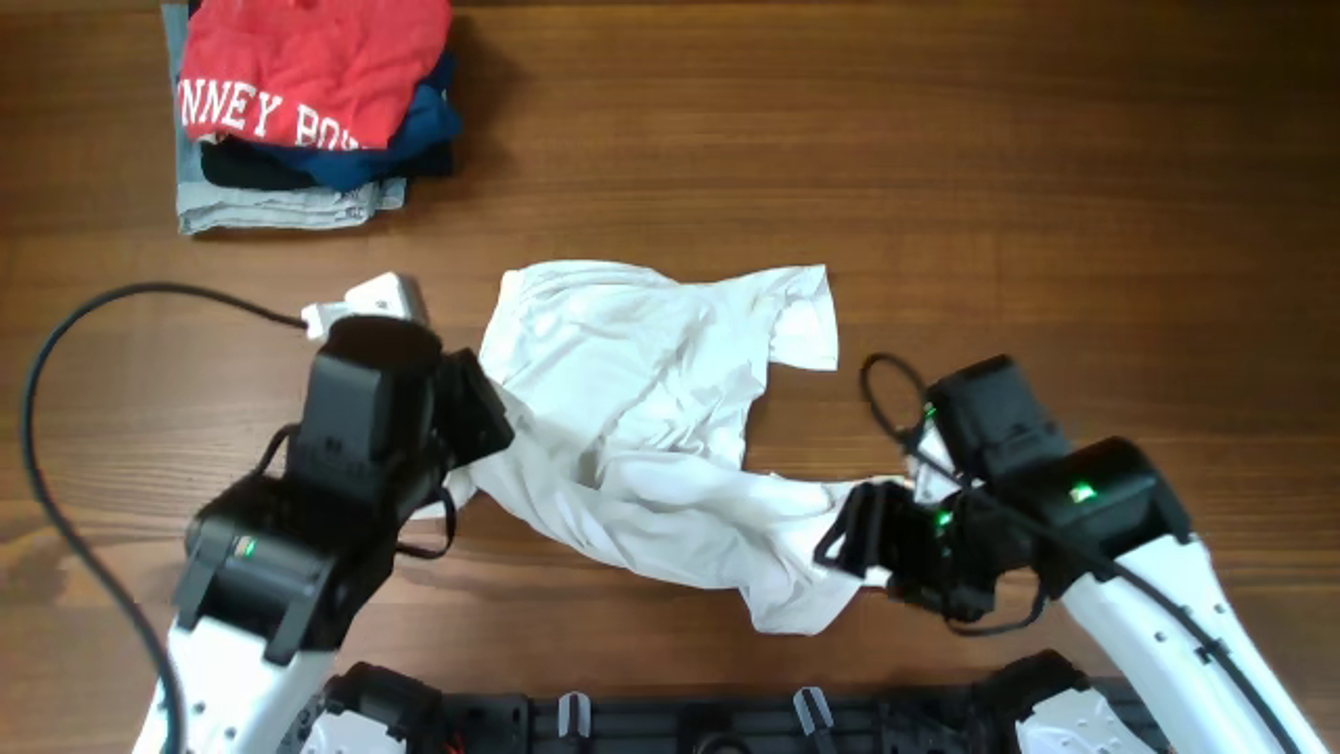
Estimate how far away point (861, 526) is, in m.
0.665
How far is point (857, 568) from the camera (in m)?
0.658
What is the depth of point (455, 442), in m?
0.590
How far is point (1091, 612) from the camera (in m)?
0.497
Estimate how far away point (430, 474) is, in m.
0.554
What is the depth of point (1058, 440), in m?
0.568
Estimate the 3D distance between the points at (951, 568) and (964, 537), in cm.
2.6
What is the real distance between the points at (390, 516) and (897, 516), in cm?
34.3
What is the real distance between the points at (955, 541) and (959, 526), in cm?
1.0
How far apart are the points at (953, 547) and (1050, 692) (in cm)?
15.5
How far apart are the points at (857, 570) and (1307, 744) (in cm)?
27.7
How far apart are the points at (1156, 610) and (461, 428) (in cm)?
40.2
